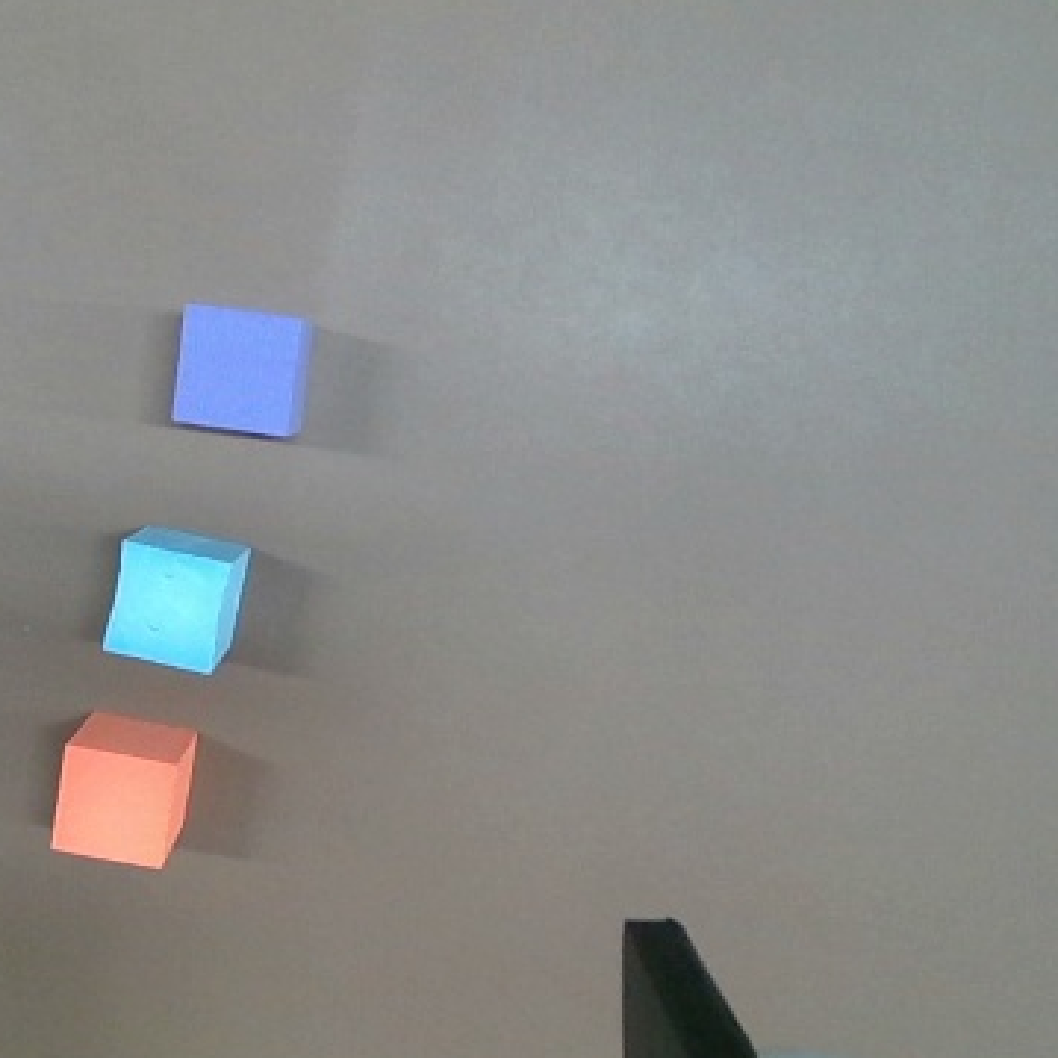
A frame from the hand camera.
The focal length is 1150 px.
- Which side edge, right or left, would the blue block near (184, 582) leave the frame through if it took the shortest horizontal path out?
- Left
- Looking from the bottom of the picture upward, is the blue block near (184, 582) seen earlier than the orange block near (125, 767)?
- No
